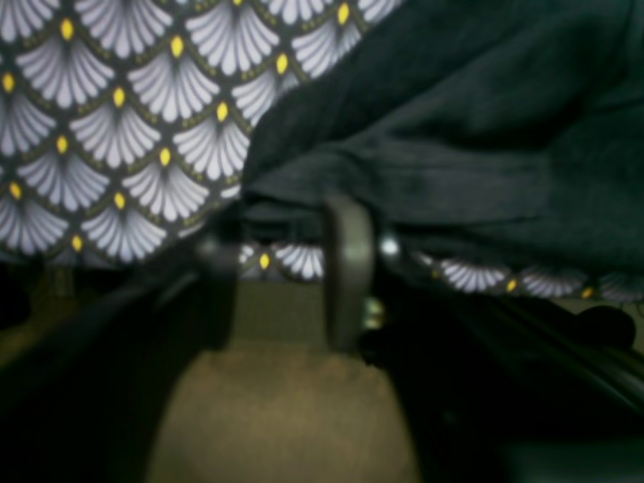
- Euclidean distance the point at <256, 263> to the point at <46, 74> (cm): 11
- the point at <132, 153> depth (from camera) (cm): 14
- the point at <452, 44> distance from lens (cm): 14
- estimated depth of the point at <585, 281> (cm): 18
